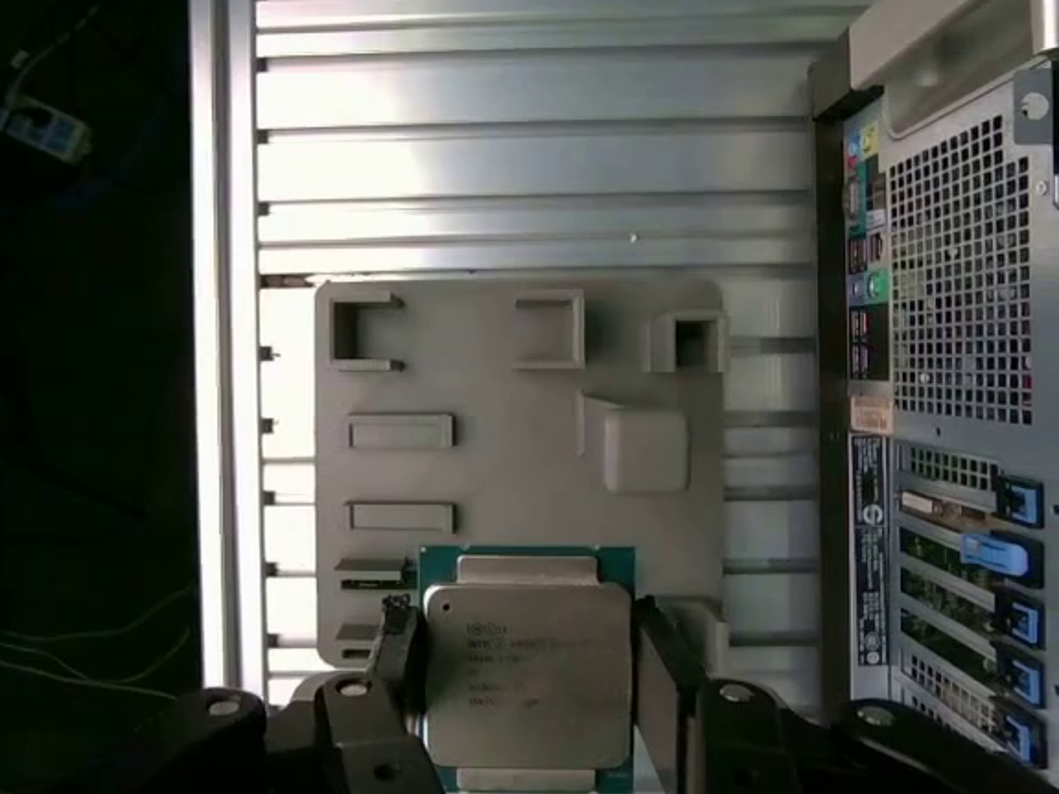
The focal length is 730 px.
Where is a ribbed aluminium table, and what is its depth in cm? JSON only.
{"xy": [527, 139], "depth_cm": 39.4}
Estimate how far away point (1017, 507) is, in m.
0.251
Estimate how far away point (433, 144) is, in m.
0.396
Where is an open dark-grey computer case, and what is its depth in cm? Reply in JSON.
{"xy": [949, 321], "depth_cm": 29.3}
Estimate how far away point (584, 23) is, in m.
0.391
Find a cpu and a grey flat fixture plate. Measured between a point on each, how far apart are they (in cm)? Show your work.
Cpu: pixel (527, 660), depth ~ 14.9 cm
Grey flat fixture plate: pixel (514, 439), depth ~ 38.9 cm
Difference in the image plane ~ 2.7 cm
Depth difference = 38.9 - 14.9 = 24.0 cm
Straight-line distance = sqrt(difference in the image plane**2 + depth difference**2) = sqrt(2.7**2 + 24.0**2) = 24.2 cm
